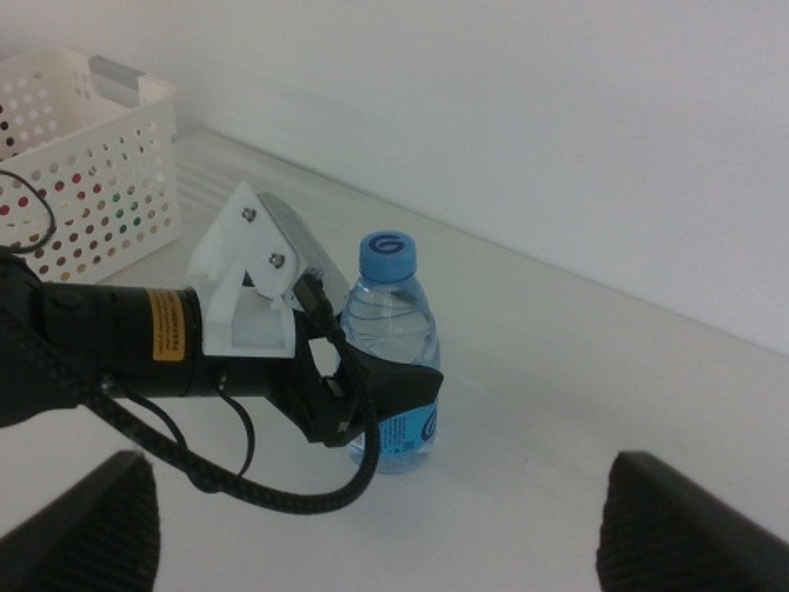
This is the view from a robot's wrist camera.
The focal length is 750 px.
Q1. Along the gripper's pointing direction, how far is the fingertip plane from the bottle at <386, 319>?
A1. 29.2 centimeters

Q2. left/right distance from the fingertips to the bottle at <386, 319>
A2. Right: 1.6 centimeters

